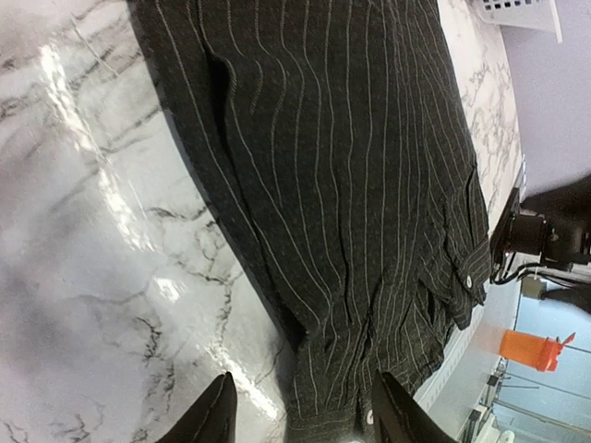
If the robot's other arm moved the white basket at [534, 14] into line with this gripper, toward which side of the image would it move it?

left

To end up at the cloth at [320, 120], should the white basket at [534, 14] be nudged left or right?

left

Does the cloth at [320, 120] have to move farther from or closer to the camera to get to the white basket at [534, 14]?

farther

